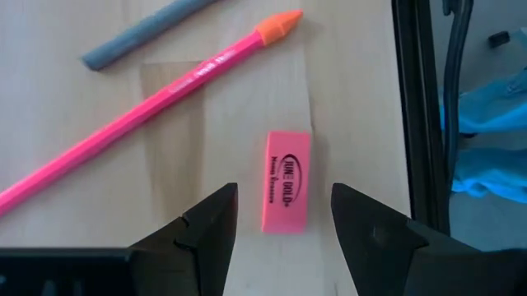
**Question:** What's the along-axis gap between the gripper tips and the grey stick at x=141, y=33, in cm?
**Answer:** 4 cm

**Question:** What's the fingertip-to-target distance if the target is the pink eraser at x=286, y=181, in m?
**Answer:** 0.02 m

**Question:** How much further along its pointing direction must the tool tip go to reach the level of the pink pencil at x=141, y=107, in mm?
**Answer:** 28 mm

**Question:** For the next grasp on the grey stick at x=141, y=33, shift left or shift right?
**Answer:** left

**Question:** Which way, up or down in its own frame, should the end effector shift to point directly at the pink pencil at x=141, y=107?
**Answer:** up

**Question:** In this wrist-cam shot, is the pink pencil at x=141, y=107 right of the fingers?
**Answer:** no

